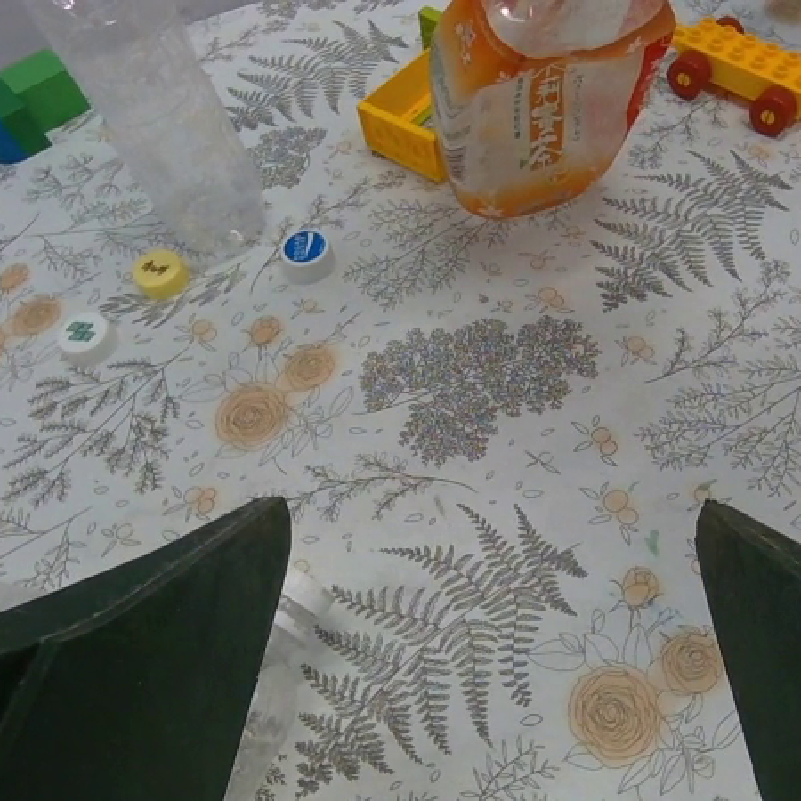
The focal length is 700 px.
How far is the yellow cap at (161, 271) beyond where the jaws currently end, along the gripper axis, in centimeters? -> 25.6 centimeters
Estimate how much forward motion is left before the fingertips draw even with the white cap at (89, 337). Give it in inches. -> 8.3 inches
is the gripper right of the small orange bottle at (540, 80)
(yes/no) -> no
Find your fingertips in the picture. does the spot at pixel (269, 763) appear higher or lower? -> lower
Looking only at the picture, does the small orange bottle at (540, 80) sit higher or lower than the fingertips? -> higher
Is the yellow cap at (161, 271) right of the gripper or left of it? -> left
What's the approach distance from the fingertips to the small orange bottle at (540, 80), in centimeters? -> 26.2 centimeters
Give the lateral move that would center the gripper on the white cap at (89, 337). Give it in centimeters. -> left by 23.3 centimeters
